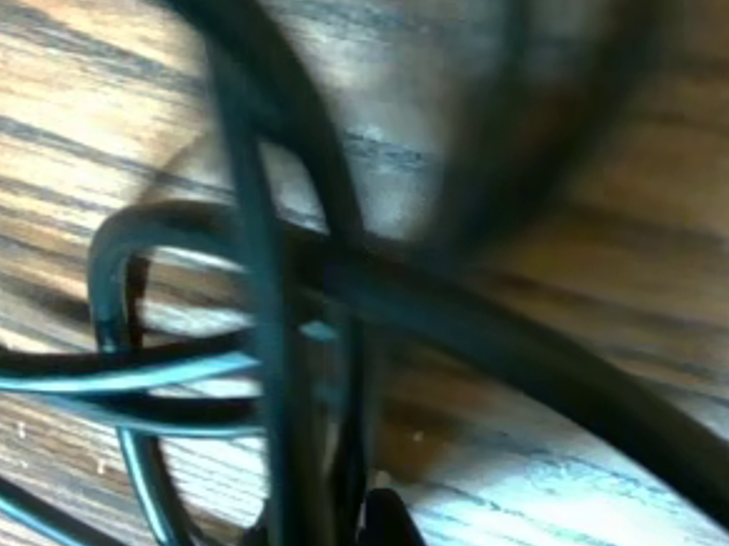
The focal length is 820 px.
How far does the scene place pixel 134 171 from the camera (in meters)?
0.09

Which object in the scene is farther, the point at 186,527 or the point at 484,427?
the point at 186,527

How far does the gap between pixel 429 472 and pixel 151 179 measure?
0.05 meters

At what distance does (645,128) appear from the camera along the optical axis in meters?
0.07

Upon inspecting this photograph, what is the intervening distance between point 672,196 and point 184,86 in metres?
0.05

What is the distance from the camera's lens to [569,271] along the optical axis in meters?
0.08

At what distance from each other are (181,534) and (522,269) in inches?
2.64

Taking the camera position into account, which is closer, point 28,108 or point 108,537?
point 28,108

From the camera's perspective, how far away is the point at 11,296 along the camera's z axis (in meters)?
0.10

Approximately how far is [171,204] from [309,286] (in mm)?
19

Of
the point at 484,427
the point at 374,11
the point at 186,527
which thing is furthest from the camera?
the point at 186,527

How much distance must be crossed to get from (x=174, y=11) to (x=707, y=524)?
0.08 m

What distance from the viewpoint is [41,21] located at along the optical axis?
3.16 inches

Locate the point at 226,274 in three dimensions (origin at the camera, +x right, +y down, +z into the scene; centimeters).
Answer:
(-1.5, 0.0, 9.0)

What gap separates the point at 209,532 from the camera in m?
0.12

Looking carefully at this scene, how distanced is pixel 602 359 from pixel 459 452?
0.071ft

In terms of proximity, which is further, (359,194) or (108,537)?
(108,537)

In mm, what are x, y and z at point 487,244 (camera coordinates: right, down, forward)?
(12, -3, 80)

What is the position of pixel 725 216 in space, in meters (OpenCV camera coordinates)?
(0.032, -0.005, 0.071)

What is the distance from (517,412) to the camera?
9.0 cm

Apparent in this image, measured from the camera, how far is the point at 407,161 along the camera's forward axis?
7.7 cm

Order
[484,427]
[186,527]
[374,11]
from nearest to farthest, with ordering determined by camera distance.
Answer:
[374,11] → [484,427] → [186,527]

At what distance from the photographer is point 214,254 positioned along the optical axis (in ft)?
0.29
